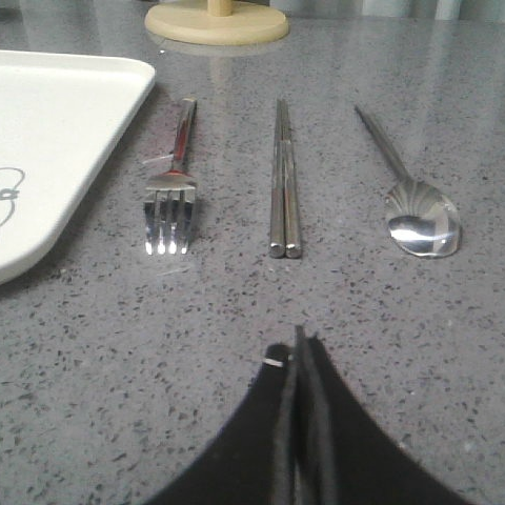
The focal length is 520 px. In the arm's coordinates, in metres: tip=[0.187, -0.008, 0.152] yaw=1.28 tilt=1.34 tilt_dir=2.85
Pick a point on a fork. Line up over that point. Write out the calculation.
Fork: at (173, 184)
Spot straight below the gripper: (300, 496)
Error right in the picture ≈ -0.060 m
Error up in the picture ≈ 0.149 m
Picture right, in the arm's axes = (cos(yaw), sin(yaw)) = (cos(1.28), sin(1.28)) = (0.287, 0.958)
Picture up, in the arm's axes = (-sin(yaw), cos(yaw)) = (-0.958, 0.287)
Move = error right * picture right + error up * picture up = -0.060 * (0.287, 0.958) + 0.149 * (-0.958, 0.287) = (-0.160, -0.015) m
Goal = tip + move = (0.187, -0.008) + (-0.160, -0.015) = (0.027, -0.023) m
Length of the move = sqrt((-0.160)^2 + (-0.015)^2) = 0.161 m
Lined up to begin with (within 0.02 m)? 0.161 >= 0.02, so no
